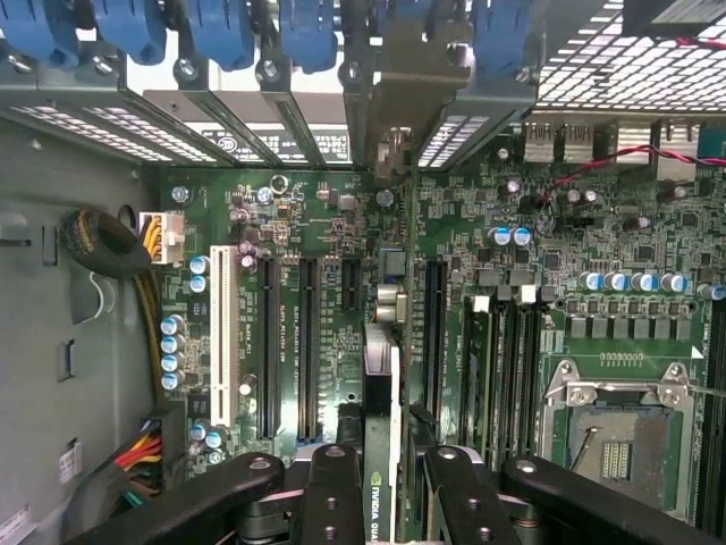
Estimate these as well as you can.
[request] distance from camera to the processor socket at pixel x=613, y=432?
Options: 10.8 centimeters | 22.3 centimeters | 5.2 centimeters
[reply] 22.3 centimeters
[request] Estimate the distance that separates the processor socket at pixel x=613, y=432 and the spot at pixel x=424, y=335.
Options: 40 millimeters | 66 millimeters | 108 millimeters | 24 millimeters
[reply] 108 millimeters
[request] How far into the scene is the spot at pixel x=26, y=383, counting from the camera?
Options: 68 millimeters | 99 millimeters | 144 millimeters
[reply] 144 millimeters
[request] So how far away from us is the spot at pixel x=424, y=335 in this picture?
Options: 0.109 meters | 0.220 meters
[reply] 0.220 meters
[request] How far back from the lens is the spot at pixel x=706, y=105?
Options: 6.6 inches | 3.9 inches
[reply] 6.6 inches
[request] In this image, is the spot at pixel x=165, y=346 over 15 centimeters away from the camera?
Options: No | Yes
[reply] Yes
